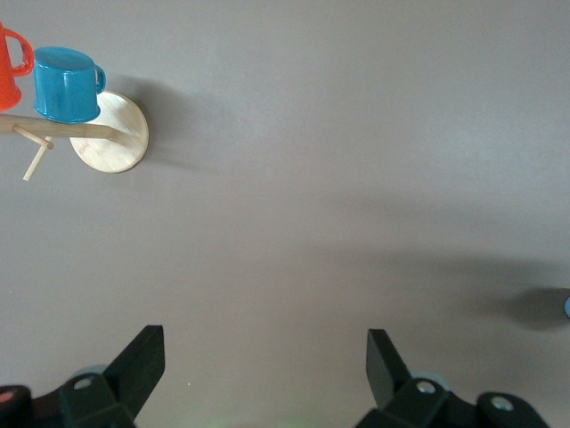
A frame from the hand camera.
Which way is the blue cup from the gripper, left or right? left
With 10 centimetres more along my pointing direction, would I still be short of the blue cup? yes
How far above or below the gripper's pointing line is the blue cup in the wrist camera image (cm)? up 20.4 centimetres
